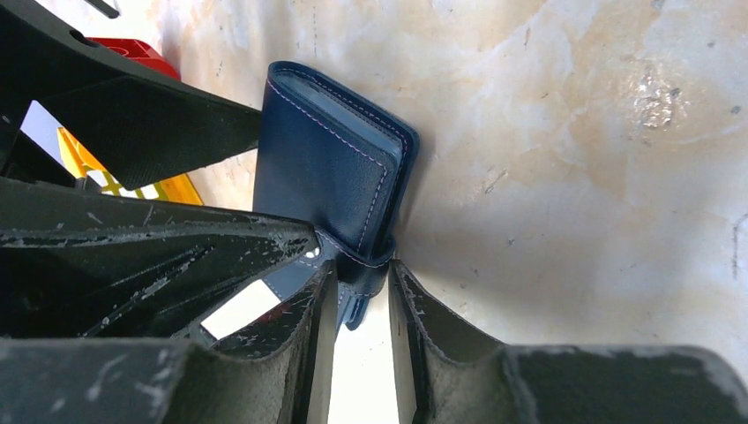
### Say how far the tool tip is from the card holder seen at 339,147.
4.8 centimeters

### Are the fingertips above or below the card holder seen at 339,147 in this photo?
below

